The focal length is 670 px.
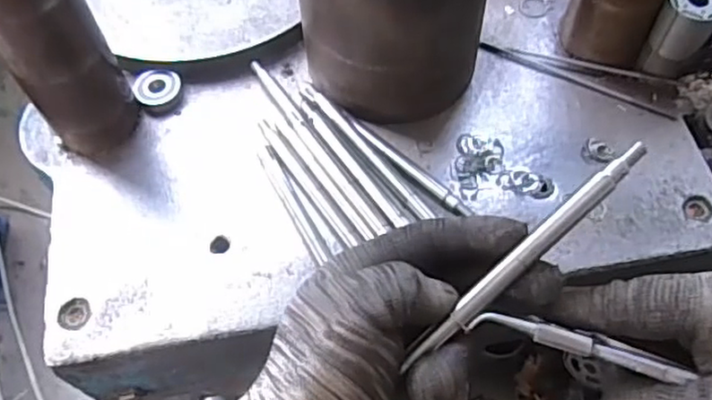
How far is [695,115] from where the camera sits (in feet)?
1.972

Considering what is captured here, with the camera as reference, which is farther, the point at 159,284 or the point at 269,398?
the point at 159,284

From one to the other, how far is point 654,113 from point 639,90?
2.4 centimetres

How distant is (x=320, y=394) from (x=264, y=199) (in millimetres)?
215

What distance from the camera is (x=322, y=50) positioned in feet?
1.529

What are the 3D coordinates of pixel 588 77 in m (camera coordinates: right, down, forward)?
(0.179, -0.094, 0.512)

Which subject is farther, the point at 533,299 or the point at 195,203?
the point at 195,203

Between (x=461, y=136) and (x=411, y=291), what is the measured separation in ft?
0.718

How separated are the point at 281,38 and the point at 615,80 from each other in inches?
10.29

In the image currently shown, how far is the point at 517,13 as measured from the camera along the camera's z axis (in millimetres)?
547

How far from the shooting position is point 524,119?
494 millimetres

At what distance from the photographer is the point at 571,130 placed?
0.489 metres

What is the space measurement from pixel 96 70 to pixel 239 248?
15.3cm

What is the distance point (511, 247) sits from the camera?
0.312m

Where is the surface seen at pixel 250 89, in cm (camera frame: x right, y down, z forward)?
(-8.2, -8.6, 51.7)

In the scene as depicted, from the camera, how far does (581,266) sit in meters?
0.434

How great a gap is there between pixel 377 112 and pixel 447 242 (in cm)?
19.2

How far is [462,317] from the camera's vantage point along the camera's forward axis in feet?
1.015

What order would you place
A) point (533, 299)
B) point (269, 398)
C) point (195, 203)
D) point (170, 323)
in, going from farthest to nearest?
1. point (195, 203)
2. point (170, 323)
3. point (533, 299)
4. point (269, 398)

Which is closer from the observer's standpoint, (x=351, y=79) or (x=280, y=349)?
(x=280, y=349)

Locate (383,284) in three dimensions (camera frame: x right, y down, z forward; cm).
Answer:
(1.2, 3.7, 29.2)

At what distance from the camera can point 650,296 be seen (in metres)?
0.293

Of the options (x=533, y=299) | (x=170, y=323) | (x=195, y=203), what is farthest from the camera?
(x=195, y=203)
